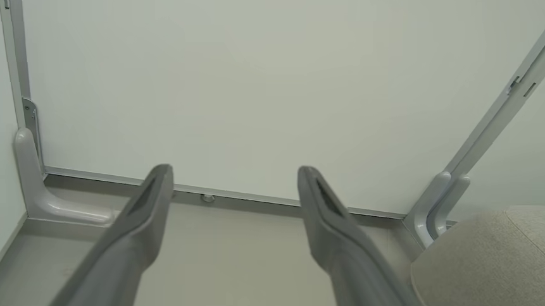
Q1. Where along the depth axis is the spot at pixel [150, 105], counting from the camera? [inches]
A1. The estimated depth of the spot at pixel [150, 105] from the camera is 22.5 in.

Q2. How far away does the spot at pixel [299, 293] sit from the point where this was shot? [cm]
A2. In this image, the depth of the spot at pixel [299, 293] is roughly 66.1 cm.

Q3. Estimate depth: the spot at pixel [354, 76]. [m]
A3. The depth of the spot at pixel [354, 76] is 0.630 m.

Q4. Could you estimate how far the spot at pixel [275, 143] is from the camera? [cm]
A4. The range from the camera to the spot at pixel [275, 143] is 68.2 cm.

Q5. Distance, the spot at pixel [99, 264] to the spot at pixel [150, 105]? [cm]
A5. Measured in 3D, the distance from the spot at pixel [99, 264] to the spot at pixel [150, 105] is 55.7 cm.

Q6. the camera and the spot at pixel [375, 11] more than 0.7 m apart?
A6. no

